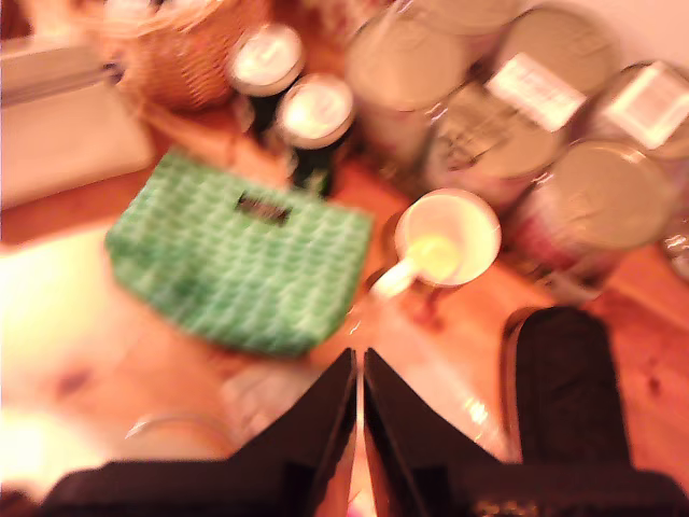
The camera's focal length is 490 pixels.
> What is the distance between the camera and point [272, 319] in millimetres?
410 millimetres
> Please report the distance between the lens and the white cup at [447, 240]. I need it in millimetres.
426 millimetres
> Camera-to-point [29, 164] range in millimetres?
448 millimetres
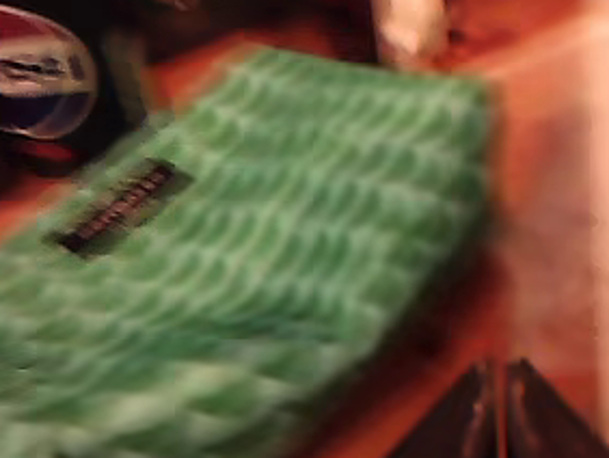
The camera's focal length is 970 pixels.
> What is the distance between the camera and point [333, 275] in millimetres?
325 millimetres
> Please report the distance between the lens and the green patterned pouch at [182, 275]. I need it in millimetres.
366 millimetres
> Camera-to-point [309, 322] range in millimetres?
316 millimetres
